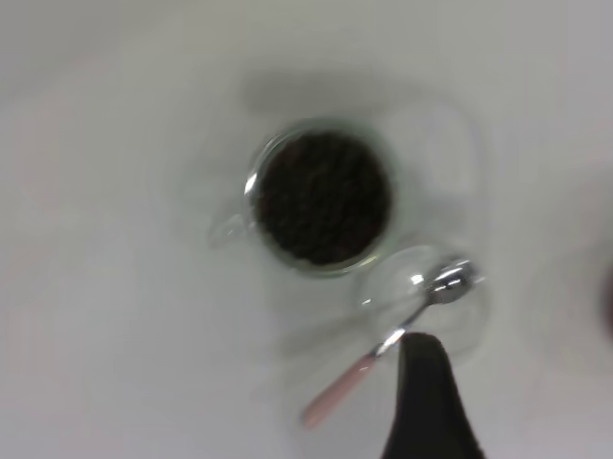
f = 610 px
the coffee cup at (322, 198)-the spot at (24, 388) closer to camera: The coffee cup at (322, 198).
depth to the spot at (151, 97): 42.0 cm.
depth reading for the spot at (537, 53): 40.1 cm.
